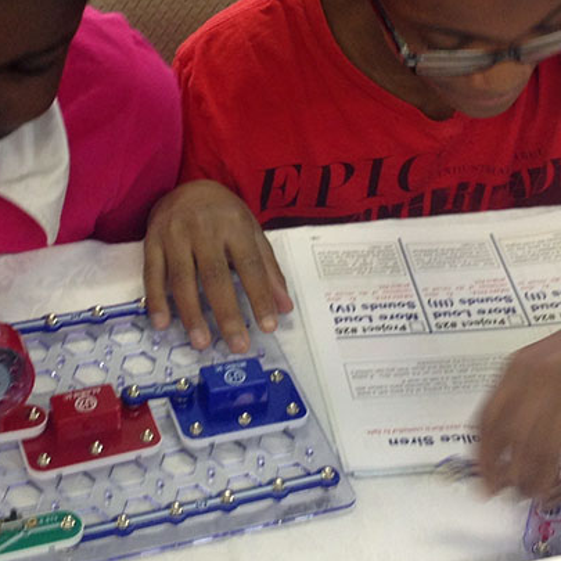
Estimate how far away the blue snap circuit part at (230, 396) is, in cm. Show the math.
Opposite edges: (171, 414), (298, 388)
Actual size: about 7.7 cm
Apparent size = sqrt((298 - 171)^2 + (414 - 388)^2) = 130 px
Focal length: about 1390 px
Distance = focal length * actual size / apparent size = 1390 * 7.7 / 130 = 82.3 cm
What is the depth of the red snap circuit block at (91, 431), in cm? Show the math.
Opposite edges: (21, 448), (155, 419)
Actual size: about 7.8 cm
Apparent size = sqrt((155 - 21)^2 + (448 - 419)^2) = 137 px
Distance = focal length * actual size / apparent size = 1390 * 7.8 / 137 = 79.1 cm
